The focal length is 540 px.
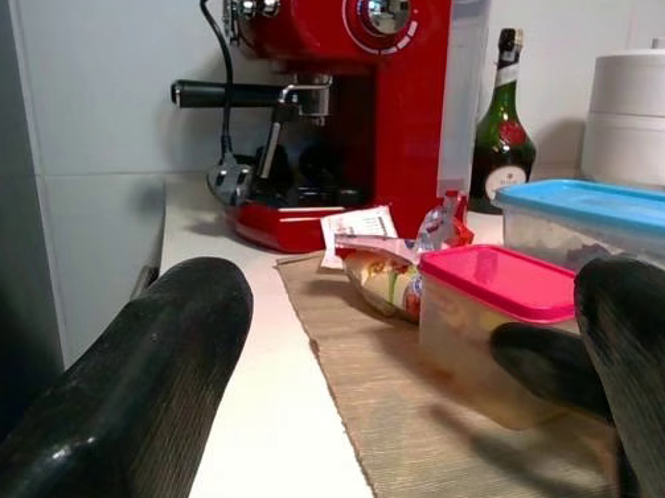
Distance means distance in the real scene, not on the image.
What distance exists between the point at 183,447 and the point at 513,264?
258 mm

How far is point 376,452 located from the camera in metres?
0.249

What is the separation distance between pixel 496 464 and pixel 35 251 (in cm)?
56.7

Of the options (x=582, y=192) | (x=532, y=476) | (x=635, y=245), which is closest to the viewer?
(x=532, y=476)

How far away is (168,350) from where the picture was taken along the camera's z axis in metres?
0.070

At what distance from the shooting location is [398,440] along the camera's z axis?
0.257m

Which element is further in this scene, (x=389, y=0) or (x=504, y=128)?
(x=504, y=128)

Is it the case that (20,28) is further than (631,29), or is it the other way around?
(631,29)

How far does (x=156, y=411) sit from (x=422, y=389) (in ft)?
0.822

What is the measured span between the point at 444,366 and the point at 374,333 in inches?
2.64

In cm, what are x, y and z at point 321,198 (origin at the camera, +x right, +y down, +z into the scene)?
(-1.1, -5.2, 56.6)

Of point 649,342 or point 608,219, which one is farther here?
point 608,219

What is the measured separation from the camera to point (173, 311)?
0.076 metres

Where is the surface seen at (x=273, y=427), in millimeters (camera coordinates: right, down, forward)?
(-29, 88, 268)

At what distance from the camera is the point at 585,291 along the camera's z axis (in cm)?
9.4

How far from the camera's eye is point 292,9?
46.5 cm

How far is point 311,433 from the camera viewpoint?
26.4cm

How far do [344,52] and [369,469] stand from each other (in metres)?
0.373

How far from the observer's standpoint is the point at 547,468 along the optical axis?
0.238 m

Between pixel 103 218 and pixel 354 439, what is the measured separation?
1.820 feet

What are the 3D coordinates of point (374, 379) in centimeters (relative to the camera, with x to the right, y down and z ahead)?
(2.4, 7.5, 30.8)

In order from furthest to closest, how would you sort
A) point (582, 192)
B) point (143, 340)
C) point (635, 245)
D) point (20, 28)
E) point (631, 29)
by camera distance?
point (631, 29) → point (20, 28) → point (582, 192) → point (635, 245) → point (143, 340)

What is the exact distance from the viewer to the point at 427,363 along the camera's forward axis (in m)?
0.323
